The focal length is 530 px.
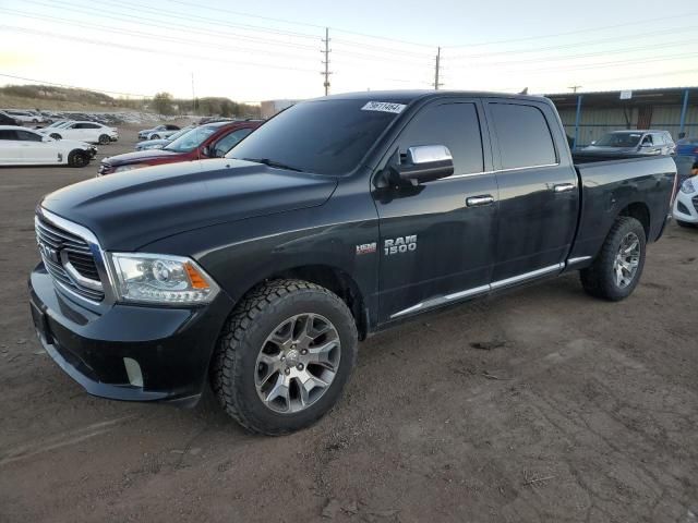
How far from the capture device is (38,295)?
9.87 ft

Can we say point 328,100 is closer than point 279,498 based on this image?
No

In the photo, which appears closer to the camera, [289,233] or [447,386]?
[289,233]

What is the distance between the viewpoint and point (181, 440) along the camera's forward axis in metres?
2.90

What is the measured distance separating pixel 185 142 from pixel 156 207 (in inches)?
295

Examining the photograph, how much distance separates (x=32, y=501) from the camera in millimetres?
2395

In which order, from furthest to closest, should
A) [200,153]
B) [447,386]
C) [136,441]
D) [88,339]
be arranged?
1. [200,153]
2. [447,386]
3. [136,441]
4. [88,339]

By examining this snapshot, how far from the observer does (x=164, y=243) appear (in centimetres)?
242

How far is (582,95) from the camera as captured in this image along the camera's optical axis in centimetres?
3331

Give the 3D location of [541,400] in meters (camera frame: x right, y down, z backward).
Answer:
(1.22, 0.88, -3.35)

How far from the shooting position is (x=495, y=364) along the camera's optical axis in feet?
12.6

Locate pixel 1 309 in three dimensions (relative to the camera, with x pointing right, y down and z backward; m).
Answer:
(-3.09, 0.43, -4.68)

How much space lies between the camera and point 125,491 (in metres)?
2.48

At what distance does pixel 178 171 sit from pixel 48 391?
1621mm

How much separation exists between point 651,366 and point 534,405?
1203mm

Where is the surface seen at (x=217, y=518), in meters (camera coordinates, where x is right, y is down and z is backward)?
(-0.58, 1.13, -2.32)

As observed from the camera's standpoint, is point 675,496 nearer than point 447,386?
Yes

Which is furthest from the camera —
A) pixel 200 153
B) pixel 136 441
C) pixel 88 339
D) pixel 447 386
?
pixel 200 153

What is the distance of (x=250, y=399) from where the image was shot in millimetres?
2697

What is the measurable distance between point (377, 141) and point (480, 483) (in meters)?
2.02

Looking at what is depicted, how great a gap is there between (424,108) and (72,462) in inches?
115

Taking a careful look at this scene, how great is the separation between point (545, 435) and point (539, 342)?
1.41m

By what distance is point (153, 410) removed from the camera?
126 inches
